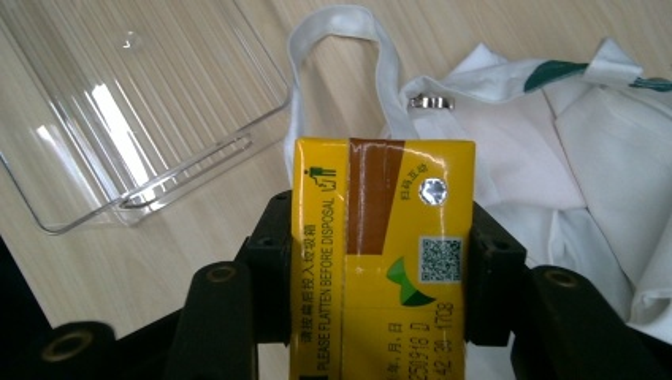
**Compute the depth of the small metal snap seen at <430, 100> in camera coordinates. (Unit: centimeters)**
26.2

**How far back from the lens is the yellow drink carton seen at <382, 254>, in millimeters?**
74

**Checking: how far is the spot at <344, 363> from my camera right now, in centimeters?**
7.5

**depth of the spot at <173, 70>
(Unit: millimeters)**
270

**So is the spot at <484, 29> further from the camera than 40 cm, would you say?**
No

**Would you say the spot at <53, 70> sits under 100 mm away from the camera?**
No

